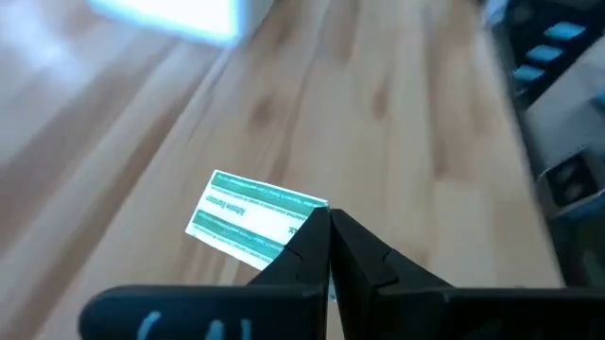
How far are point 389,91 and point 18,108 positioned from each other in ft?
1.07

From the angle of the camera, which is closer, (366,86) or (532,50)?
(366,86)

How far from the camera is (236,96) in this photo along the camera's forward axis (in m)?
0.28

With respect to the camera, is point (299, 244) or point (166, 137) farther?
point (166, 137)

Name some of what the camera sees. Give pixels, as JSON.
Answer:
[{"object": "narrow green-white strip packet", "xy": [252, 219]}]

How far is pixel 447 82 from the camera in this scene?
35.2 centimetres

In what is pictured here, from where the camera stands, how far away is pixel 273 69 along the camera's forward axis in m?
0.31

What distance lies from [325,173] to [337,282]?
16.4 centimetres

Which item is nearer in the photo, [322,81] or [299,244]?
[299,244]

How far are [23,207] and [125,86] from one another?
0.12 metres

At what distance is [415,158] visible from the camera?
276 mm

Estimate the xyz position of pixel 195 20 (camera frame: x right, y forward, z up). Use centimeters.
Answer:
(-11.1, 31.0, 15.6)

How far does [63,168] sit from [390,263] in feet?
0.78

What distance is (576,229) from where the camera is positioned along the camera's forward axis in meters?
0.23

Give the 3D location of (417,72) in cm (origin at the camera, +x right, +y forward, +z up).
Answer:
(13.1, 35.4, 11.7)

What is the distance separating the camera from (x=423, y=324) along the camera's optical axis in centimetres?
4.3

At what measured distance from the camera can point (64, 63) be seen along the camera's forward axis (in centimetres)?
26.6

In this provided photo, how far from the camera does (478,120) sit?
1.064 feet
